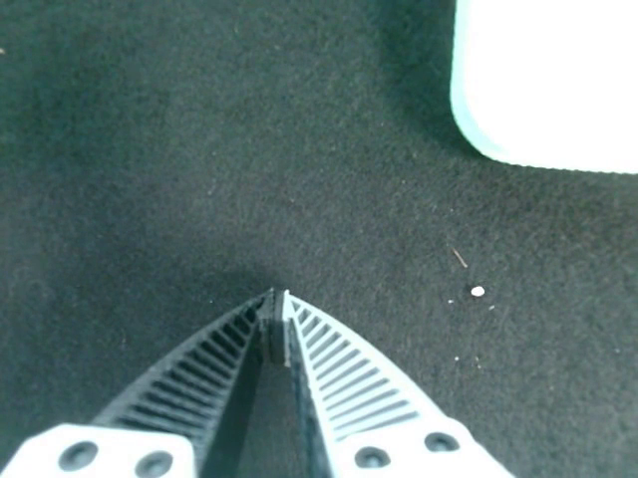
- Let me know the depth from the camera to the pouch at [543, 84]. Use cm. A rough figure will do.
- 14 centimetres
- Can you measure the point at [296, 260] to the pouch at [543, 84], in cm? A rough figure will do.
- 10 centimetres
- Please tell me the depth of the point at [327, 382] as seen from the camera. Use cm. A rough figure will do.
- 10 centimetres
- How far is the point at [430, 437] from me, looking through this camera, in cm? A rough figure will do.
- 8 centimetres
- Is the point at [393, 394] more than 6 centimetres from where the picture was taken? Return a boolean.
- True
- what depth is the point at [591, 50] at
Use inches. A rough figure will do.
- 5 inches
